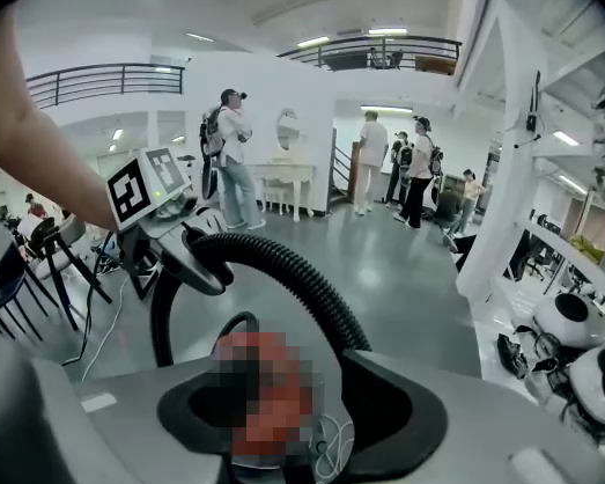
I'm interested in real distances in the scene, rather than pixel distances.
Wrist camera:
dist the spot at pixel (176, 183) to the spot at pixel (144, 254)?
Approximately 92 millimetres.

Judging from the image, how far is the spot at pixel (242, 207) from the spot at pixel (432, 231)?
The distance is about 2907 millimetres.

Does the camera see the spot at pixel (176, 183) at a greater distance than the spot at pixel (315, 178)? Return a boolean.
false

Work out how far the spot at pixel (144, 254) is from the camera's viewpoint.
Roughly 166 millimetres.

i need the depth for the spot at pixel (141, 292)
Roughly 974 millimetres from the viewpoint.

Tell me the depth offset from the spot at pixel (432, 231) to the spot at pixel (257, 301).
About -1489 millimetres.

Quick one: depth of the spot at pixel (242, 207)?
The depth is 2032 millimetres.

